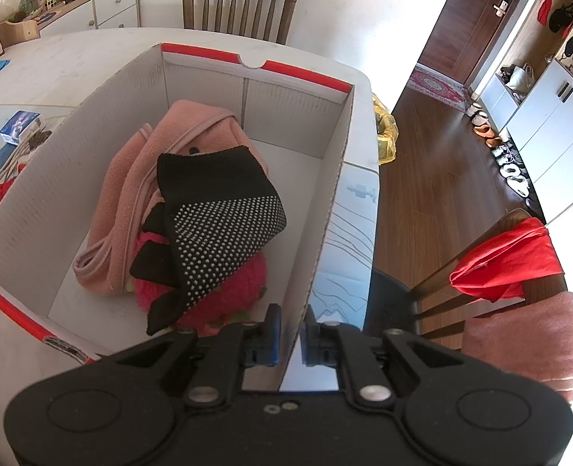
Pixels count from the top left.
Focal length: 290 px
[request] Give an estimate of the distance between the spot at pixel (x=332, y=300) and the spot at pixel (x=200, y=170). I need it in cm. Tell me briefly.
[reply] Best guess: 15.0 centimeters.
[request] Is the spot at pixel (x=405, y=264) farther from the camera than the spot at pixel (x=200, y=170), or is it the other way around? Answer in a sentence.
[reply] It's the spot at pixel (x=405, y=264).
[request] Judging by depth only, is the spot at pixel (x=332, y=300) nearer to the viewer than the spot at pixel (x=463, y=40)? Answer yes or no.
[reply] yes
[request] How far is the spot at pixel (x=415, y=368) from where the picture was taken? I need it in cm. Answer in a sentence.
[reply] It's roughly 6.2 centimeters from the lens.
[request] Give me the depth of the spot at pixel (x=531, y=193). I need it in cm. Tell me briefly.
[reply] Somewhere near 155.5 centimeters.
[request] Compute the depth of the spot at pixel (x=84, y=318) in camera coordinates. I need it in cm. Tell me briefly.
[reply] Close to 19.9 centimeters.
